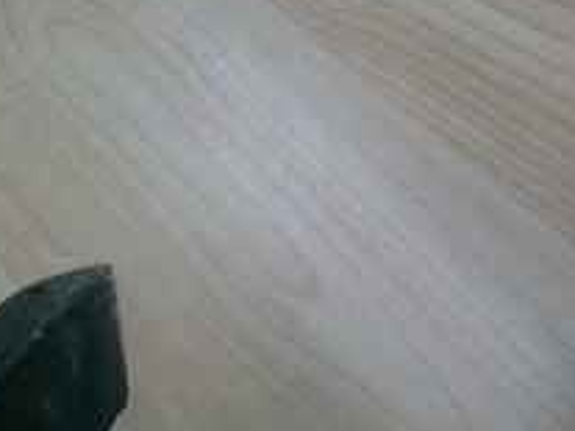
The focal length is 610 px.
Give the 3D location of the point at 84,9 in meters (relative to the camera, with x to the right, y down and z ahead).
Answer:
(-0.053, -0.054, 0.172)

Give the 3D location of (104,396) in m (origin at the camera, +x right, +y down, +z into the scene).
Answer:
(-0.026, 0.026, 0.090)

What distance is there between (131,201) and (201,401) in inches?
1.93

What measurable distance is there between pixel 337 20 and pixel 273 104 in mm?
31

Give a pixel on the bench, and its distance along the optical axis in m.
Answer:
(365, 129), 0.144 m

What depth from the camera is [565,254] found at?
0.406 feet

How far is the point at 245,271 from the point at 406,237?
35 mm

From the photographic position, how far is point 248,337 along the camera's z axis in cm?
12.5

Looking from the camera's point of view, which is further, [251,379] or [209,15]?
[209,15]

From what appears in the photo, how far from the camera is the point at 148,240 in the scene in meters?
0.137

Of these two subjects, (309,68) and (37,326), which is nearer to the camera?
(37,326)

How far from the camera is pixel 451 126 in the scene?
0.465ft

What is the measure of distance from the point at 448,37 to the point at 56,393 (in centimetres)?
12.4

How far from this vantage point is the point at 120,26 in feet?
0.551

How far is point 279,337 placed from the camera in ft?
0.406

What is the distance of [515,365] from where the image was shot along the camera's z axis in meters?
0.115

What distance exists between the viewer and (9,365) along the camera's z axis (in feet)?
0.226

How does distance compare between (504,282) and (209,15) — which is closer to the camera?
(504,282)
